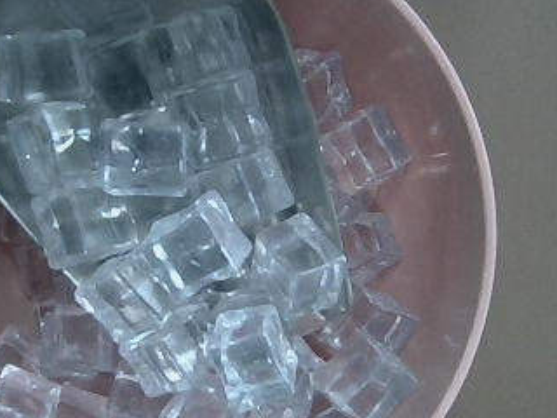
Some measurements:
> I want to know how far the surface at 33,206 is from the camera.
about 24.4 cm
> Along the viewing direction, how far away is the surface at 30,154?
about 24.4 cm
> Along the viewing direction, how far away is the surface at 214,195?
about 24.2 cm
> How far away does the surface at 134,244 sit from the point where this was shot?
about 24.5 cm
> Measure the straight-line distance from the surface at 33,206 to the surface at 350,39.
about 11.7 cm
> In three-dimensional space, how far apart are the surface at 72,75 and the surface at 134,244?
about 5.4 cm
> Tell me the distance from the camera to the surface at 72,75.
about 24.4 cm
